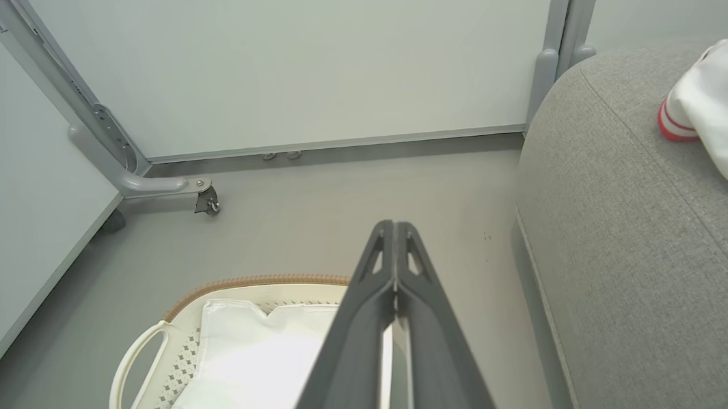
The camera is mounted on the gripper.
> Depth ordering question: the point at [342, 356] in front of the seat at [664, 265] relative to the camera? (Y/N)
Y
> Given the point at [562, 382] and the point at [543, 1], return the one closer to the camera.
the point at [562, 382]
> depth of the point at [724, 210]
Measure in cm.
19.1 centimeters
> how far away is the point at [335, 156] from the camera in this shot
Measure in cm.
87.2 centimeters
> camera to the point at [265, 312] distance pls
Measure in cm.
48.4 centimeters
